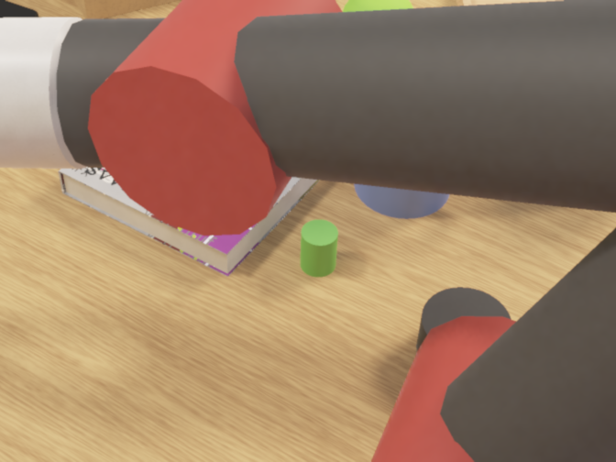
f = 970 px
Depth reading at the cylinder at <318, 247>? 65.9 centimeters
Is point <141, 85> nearer to the camera than point <7, 217>, or the other way round? Point <141, 85>
Depth-wise, which is further back, point <492, 332> or point <394, 35>? Point <492, 332>
between point <484, 27> and point <335, 232> which is further from camera Point <335, 232>
In this picture, how far from the camera is point <365, 25>? 36.2 centimeters
